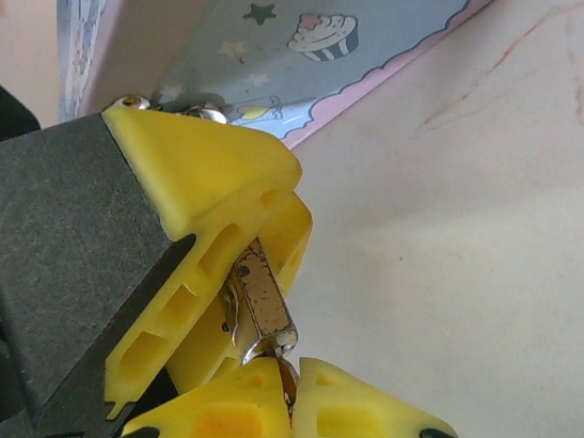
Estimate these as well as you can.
- the key seen at (286, 379) camera range: 80mm
- distance camera to the spot at pixel (325, 251): 147mm
- straight-line distance the key seen at (286, 379) to the spot at pixel (198, 293): 24mm
